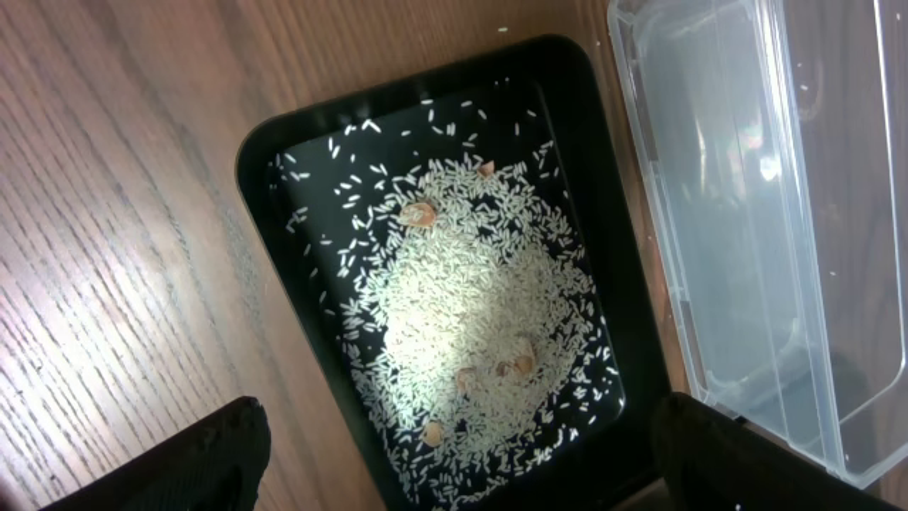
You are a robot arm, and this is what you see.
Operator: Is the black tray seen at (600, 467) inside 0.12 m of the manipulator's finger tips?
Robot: No
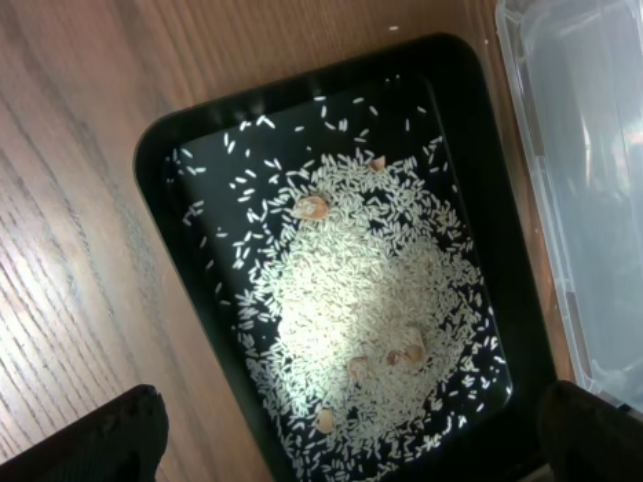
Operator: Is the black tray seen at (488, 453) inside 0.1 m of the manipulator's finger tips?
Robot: No
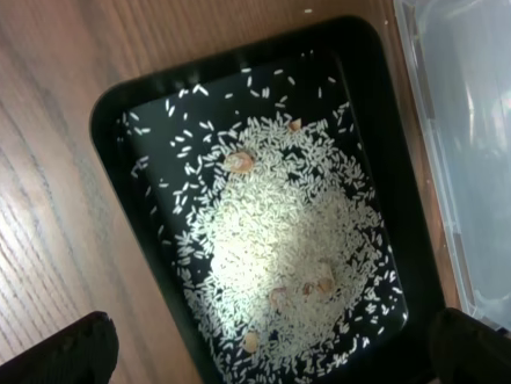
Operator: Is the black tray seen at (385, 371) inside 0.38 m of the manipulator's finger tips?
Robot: Yes
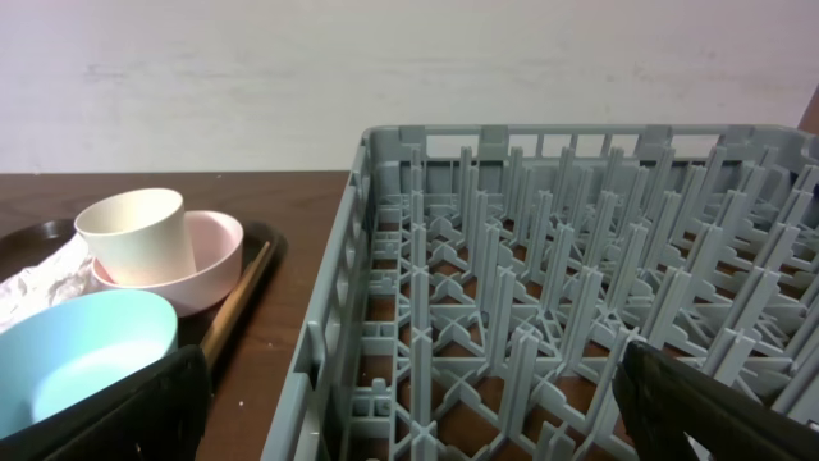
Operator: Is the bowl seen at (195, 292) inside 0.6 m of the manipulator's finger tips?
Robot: Yes
